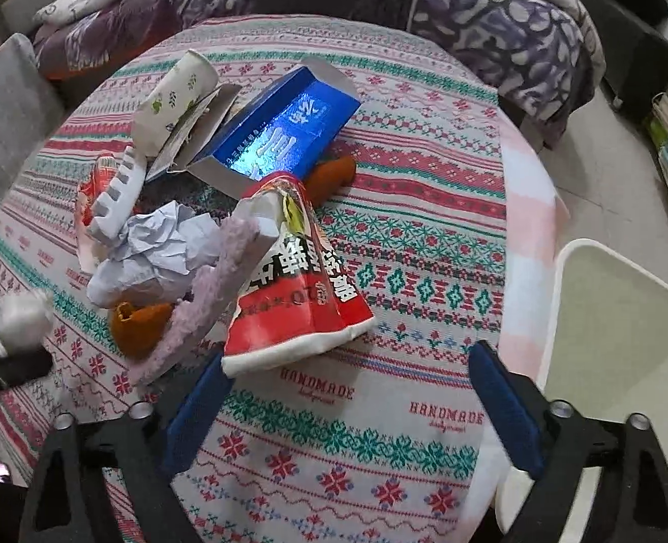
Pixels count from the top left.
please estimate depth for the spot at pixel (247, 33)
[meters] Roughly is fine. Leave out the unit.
0.33

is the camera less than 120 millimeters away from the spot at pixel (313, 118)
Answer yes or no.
no

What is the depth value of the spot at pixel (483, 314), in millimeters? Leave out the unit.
167

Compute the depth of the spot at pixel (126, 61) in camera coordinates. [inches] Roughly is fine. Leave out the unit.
21

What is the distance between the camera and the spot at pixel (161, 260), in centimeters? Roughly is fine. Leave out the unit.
15

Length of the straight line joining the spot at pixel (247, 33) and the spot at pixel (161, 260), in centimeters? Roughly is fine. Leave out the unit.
37

